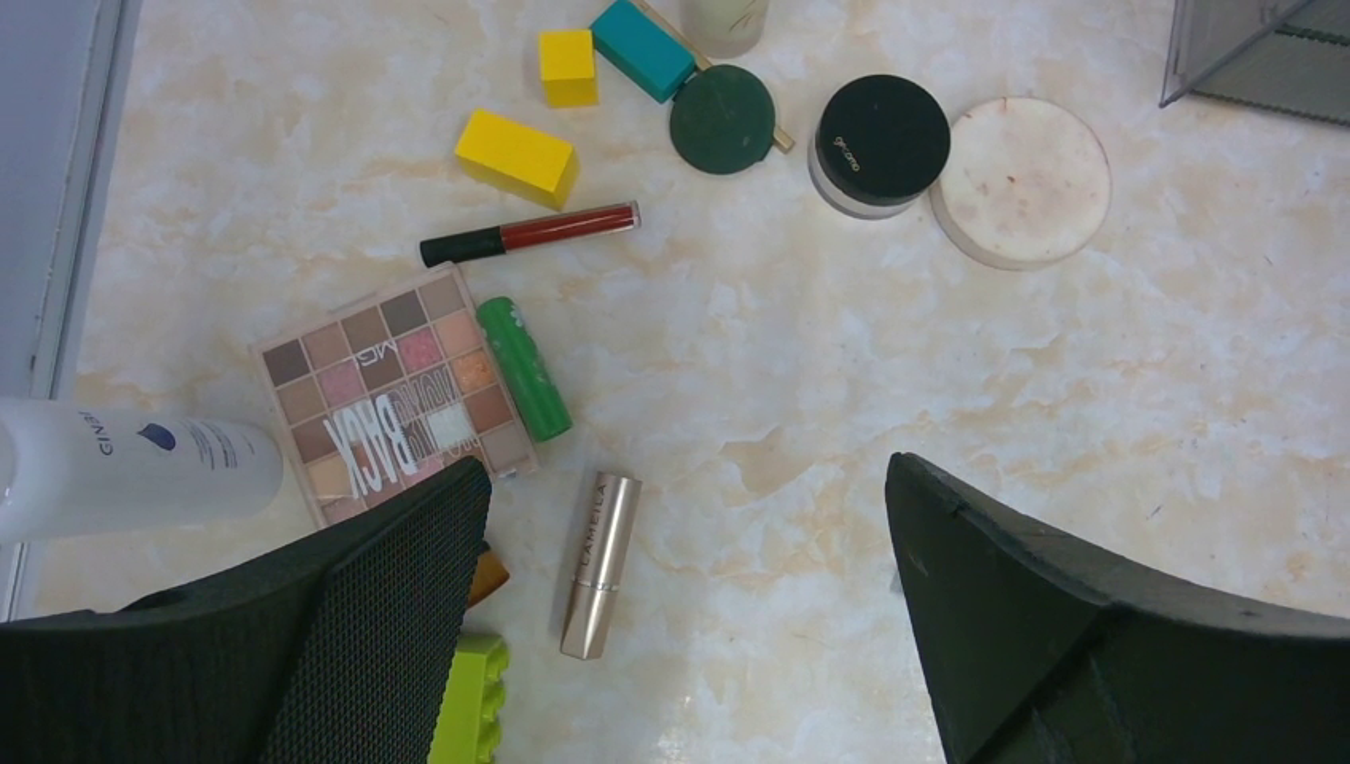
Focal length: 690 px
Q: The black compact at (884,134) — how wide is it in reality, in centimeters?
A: 6.0 cm
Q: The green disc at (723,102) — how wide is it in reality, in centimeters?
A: 5.1 cm
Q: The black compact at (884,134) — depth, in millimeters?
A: 319 mm
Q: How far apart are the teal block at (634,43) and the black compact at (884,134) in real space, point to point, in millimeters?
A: 129 mm
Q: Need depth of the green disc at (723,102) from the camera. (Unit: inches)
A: 13.2 in
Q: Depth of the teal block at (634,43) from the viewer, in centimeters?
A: 33.5 cm
